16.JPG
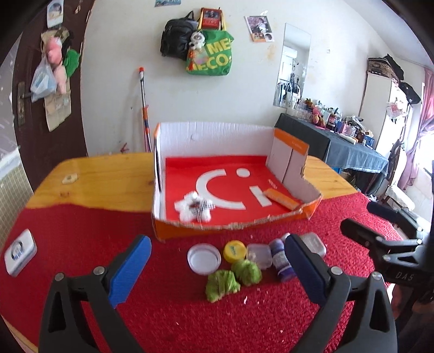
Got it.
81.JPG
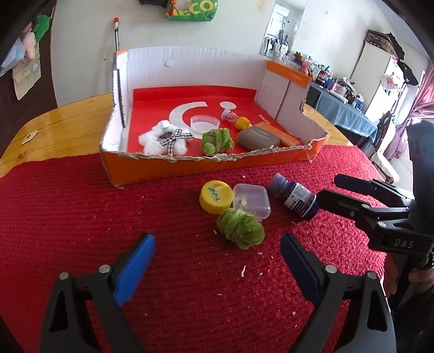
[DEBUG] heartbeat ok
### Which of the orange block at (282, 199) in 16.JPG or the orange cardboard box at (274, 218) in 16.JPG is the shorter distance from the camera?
the orange cardboard box

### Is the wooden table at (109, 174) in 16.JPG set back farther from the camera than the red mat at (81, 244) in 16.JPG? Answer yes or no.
yes

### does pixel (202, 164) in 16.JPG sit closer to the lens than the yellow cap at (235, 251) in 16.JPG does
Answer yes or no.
no

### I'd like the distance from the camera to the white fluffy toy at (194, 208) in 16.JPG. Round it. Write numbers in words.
ten inches

